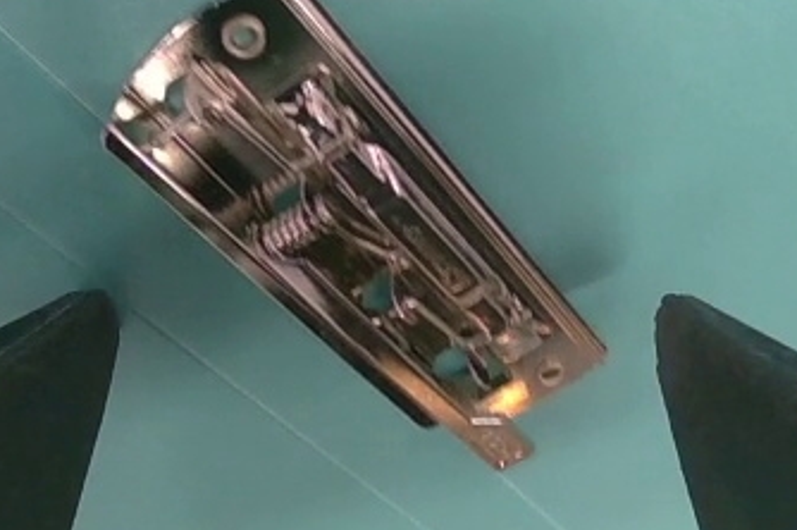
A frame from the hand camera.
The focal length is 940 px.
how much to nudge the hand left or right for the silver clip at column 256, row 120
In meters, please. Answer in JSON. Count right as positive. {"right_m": -0.018}
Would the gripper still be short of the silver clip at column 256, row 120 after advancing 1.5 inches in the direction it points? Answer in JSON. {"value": false}
